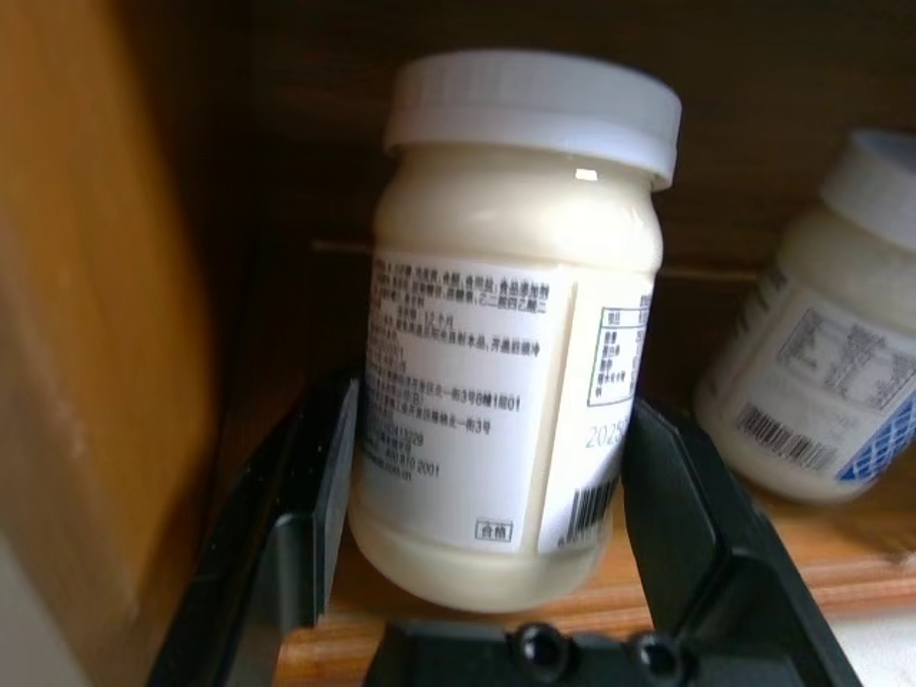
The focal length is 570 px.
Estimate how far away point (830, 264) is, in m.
0.125
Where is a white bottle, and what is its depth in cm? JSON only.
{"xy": [520, 239], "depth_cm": 7.6}
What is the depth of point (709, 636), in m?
0.074
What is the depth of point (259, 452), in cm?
7.5
